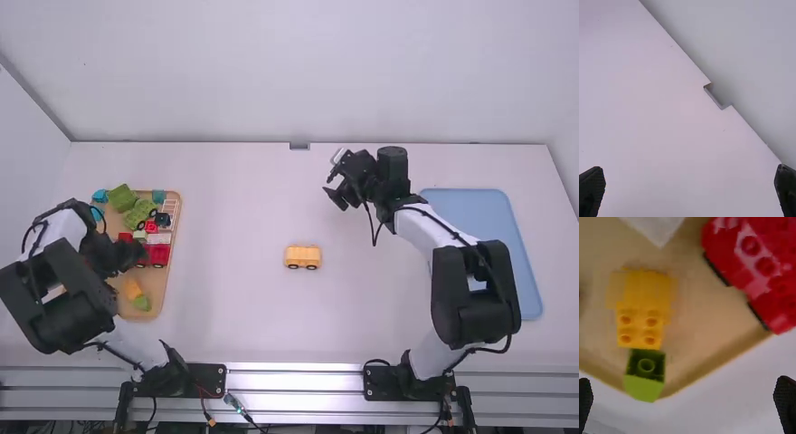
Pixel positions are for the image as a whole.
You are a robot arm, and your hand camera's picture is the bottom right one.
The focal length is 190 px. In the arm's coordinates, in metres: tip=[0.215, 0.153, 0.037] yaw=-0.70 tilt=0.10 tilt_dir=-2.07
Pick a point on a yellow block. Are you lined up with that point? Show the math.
Yellow block: pixel (643, 305)
Where the gripper would land: (682, 316)
Error right in the image: about -0.025 m
Error up in the image: about 0.022 m
Image right, in the arm's axes = (cos(yaw), sin(yaw)) = (cos(-0.70), sin(-0.70)) = (0.765, -0.644)
Image up, in the arm's axes = (-sin(yaw), cos(yaw)) = (0.644, 0.765)
Move = error right * image right + error up * image up = -0.025 * (0.765, -0.644) + 0.022 * (0.644, 0.765) = (-0.005, 0.033) m
Target = tip + move = (0.215, 0.153) + (-0.005, 0.033) = (0.210, 0.186) m
Distance to move = sqrt((-0.005)^2 + 0.033^2) = 0.033 m
Lined up (within 0.02 m)? 0.033 >= 0.02, so no
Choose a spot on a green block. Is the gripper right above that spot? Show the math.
Green block: pixel (645, 374)
Where the gripper would land: (682, 316)
Error right in the image: about -0.030 m
Error up in the image: about -0.038 m
Image right, in the arm's axes = (cos(yaw), sin(yaw)) = (cos(-0.70), sin(-0.70)) = (0.765, -0.644)
Image up, in the arm's axes = (-sin(yaw), cos(yaw)) = (0.644, 0.765)
Move = error right * image right + error up * image up = -0.030 * (0.765, -0.644) + (-0.038) * (0.644, 0.765) = (-0.047, -0.010) m
Target = tip + move = (0.215, 0.153) + (-0.047, -0.010) = (0.168, 0.143) m
Distance to move = sqrt((-0.047)^2 + (-0.010)^2) = 0.048 m
Lined up (within 0.02 m)? 0.048 >= 0.02, so no
